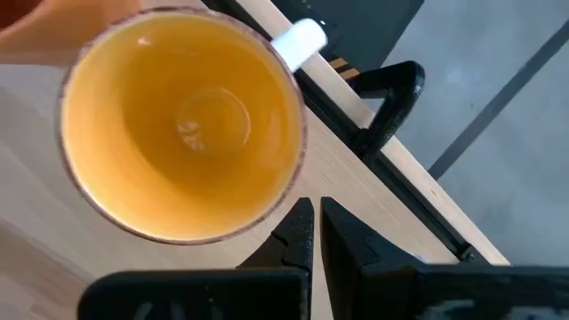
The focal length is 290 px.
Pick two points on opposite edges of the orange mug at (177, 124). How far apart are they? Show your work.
Actual span ≈ 8.4 cm
Edge pixels: (59, 112), (306, 138)
Span in pixels = √((306 − 59)² + (138 − 112)²) = 248 px
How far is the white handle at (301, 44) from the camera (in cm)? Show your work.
Actual span ≈ 1.4 cm
Edge pixels: (290, 29), (310, 56)
Span in pixels = √((310 − 290)² + (56 − 29)²) = 34 px
Depth = focal length × actual span / span in pixels = 290 × 1.4 / 34 = 11.9 cm
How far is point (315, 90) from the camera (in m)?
0.23
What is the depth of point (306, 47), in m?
0.13
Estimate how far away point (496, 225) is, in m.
1.31
